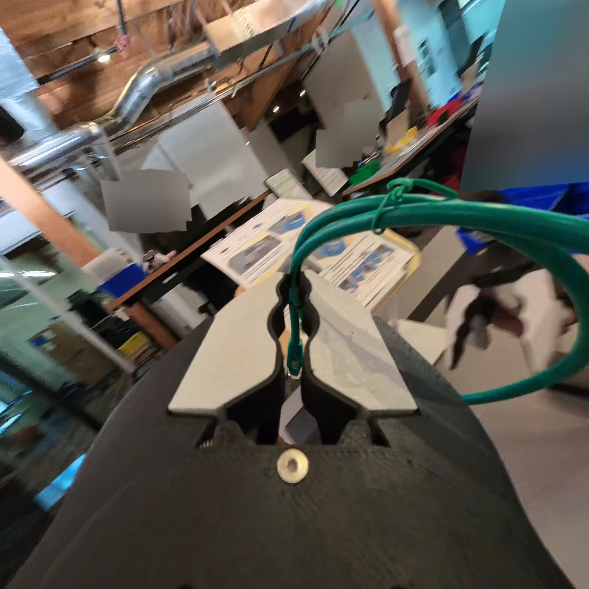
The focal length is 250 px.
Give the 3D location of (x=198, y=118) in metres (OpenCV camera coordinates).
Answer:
(-1.615, -2.969, 4.163)

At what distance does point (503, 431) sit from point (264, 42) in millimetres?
4366

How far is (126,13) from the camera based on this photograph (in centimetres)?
219.5

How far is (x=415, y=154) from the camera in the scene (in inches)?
89.37

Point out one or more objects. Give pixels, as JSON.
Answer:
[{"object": "green ethernet cord", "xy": [446, 217]}]

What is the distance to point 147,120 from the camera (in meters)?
3.210

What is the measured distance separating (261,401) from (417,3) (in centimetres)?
766.9

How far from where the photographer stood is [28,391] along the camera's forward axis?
449.8cm

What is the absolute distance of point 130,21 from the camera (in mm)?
2727

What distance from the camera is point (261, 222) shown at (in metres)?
0.653

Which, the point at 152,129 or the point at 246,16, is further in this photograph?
the point at 152,129

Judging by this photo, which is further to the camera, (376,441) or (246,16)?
(246,16)

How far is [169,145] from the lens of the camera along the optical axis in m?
4.015

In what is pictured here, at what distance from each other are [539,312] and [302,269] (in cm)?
35.7

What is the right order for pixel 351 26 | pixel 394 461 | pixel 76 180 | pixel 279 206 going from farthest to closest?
1. pixel 351 26
2. pixel 76 180
3. pixel 279 206
4. pixel 394 461

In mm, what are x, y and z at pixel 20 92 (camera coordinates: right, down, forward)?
(-1848, -1362, 1666)

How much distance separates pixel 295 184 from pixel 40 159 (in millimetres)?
2259

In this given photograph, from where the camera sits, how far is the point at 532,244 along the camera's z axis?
0.071 m
